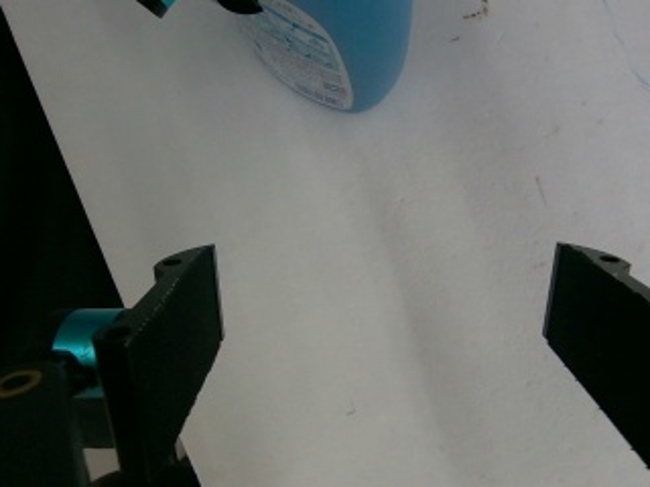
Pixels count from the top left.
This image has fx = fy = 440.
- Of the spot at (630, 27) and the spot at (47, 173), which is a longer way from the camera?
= spot at (47, 173)
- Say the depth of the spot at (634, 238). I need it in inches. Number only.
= 8.8
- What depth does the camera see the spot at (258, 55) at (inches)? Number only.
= 9.3
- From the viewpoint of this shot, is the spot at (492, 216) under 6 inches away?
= nope
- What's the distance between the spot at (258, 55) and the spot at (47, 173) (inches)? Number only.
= 5.6
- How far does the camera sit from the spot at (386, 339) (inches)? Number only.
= 9.4
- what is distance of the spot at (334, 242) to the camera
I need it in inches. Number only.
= 9.4
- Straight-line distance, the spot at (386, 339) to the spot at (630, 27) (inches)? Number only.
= 8.0
